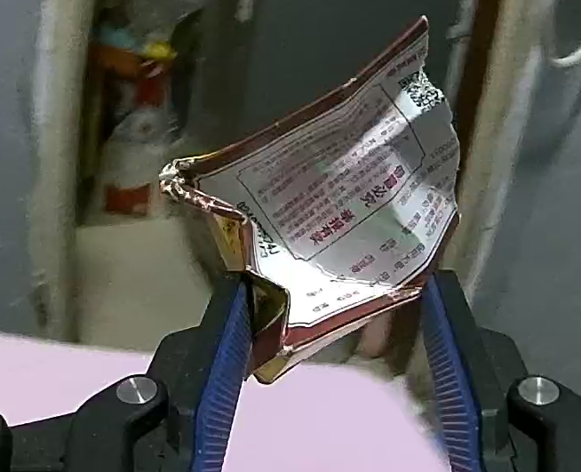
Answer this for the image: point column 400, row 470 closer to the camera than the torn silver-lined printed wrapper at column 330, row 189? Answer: no
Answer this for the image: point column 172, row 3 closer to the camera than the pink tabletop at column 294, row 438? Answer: no
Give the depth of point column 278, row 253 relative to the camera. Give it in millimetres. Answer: 117 mm
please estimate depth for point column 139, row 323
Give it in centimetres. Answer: 121.2 cm
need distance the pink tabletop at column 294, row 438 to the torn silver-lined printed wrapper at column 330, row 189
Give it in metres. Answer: 0.242 m
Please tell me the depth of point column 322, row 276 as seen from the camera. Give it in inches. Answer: 4.6 in
